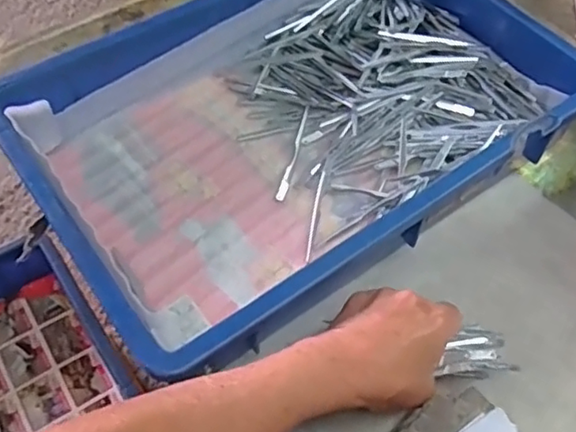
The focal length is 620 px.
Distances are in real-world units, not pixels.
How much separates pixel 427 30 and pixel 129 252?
1.112ft

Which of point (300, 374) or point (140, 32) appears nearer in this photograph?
point (300, 374)

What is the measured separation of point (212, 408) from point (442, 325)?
0.154m

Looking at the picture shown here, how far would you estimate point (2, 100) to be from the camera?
1.576ft

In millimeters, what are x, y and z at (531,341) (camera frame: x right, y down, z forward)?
(180, 93, 440)

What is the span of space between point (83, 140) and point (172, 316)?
19.9 cm

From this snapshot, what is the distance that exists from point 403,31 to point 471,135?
123 mm

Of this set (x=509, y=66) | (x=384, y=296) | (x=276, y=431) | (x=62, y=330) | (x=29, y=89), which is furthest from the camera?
(x=62, y=330)

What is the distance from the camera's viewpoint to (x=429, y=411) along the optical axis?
14.73 inches

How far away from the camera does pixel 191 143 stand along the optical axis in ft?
1.785

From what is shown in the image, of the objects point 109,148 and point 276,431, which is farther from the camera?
point 109,148

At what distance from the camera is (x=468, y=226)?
489 mm

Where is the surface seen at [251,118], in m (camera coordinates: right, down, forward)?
(-0.031, -0.087, 0.558)

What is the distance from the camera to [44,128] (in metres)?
0.508

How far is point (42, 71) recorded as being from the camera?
501 millimetres

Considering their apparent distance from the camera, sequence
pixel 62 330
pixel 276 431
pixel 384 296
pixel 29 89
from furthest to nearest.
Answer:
pixel 62 330
pixel 29 89
pixel 384 296
pixel 276 431

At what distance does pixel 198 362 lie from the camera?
36.1cm

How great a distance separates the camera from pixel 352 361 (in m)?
0.349

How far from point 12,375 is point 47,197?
1.218 feet

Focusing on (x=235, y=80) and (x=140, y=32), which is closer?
(x=140, y=32)

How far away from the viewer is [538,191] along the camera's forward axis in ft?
1.673

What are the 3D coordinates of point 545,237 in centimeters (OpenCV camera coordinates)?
(20.9, 1.7, 48.4)

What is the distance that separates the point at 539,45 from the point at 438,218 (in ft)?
0.625
